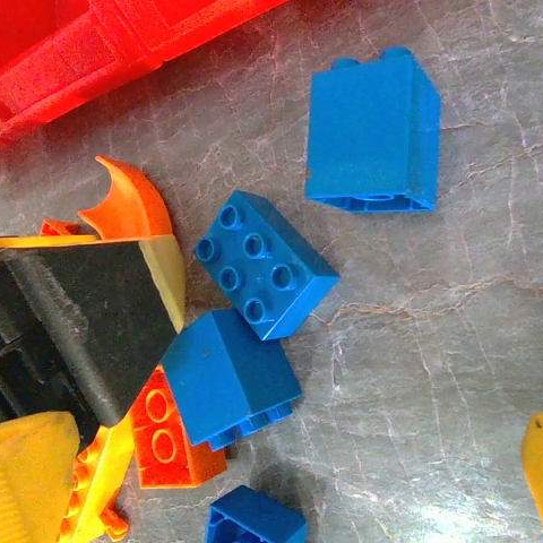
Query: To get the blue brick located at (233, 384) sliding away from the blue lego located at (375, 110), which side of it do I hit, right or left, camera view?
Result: right
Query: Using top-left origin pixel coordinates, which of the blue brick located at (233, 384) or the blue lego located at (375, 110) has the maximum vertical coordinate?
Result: the blue brick
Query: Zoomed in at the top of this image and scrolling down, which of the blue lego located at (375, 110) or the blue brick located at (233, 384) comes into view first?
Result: the blue lego
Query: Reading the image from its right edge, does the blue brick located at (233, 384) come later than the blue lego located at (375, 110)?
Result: yes
